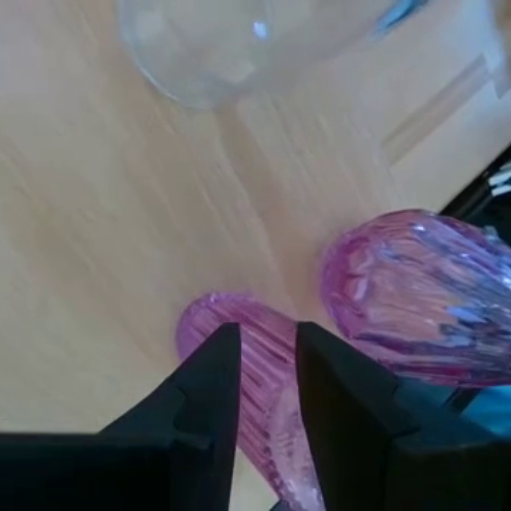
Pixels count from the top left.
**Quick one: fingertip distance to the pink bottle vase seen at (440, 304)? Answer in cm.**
The Euclidean distance from the gripper fingertips to the pink bottle vase seen at (440, 304) is 6.9 centimetres.

